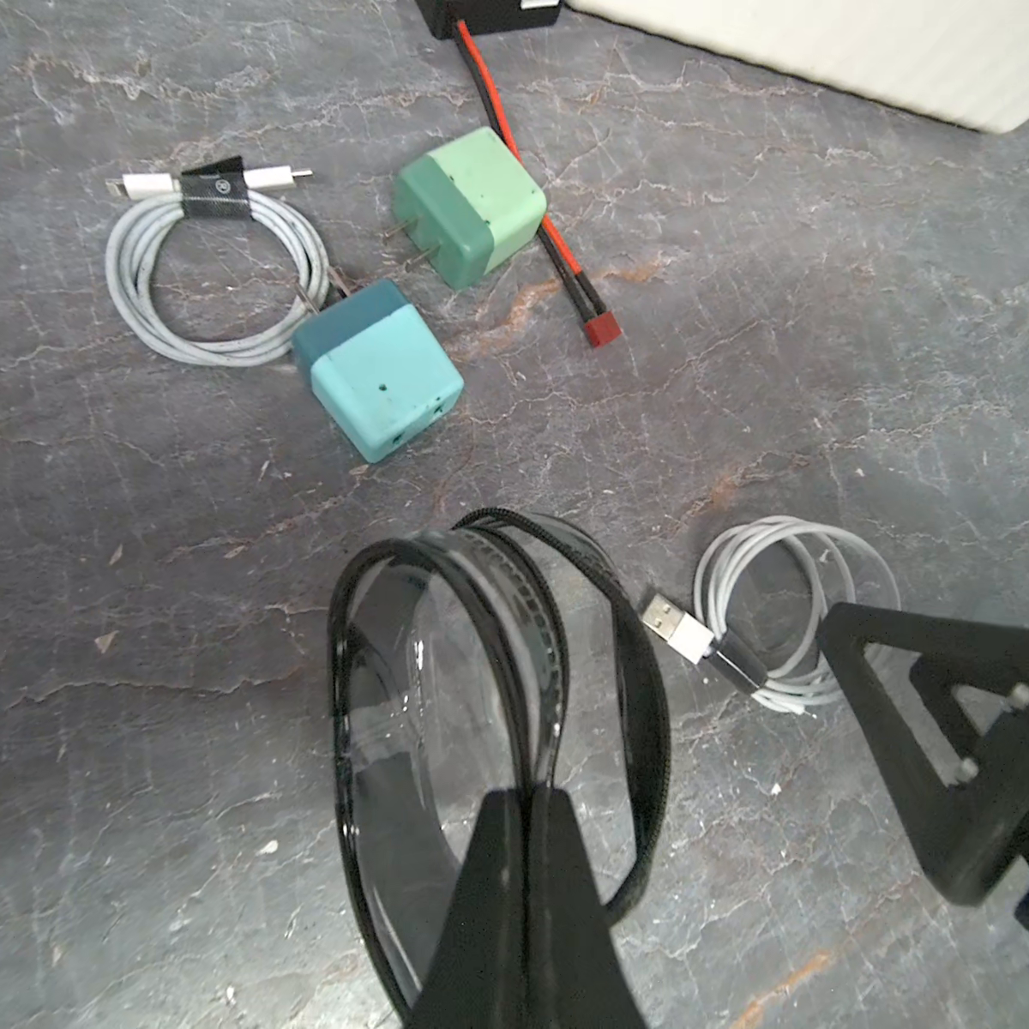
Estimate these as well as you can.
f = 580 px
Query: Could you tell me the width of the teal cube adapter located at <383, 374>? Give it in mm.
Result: 44 millimetres
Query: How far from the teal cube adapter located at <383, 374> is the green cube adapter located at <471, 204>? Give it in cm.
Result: 7.3 centimetres
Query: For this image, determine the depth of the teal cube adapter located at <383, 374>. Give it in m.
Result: 0.190 metres
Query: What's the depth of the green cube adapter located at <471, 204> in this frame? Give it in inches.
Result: 8.4 inches
